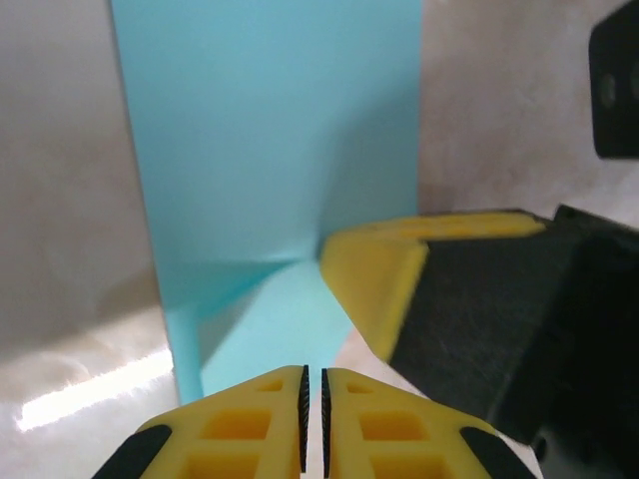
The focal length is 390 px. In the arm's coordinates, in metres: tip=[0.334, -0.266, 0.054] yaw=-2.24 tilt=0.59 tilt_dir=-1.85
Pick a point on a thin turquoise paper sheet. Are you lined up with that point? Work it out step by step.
Thin turquoise paper sheet: at (274, 109)
Where the gripper would land: (250, 323)
Gap right in the image ≈ 0.008 m
Gap up in the image ≈ 0.067 m
Image right, in the arm's axes = (cos(yaw), sin(yaw)) = (cos(-2.24), sin(-2.24)) = (-0.620, -0.784)
Image up, in the arm's axes = (-sin(yaw), cos(yaw)) = (0.784, -0.620)
Move = gap right × image right + gap up × image up = 0.008 × (-0.620, -0.784) + 0.067 × (0.784, -0.620) = (0.048, -0.048) m
New position = tip + move = (0.334, -0.266) + (0.048, -0.048) = (0.382, -0.314) m
Distance to move = √(0.048² + (-0.048)²) = 0.068 m
Lined up (within 0.02 m)? 0.068 ≥ 0.02, so no
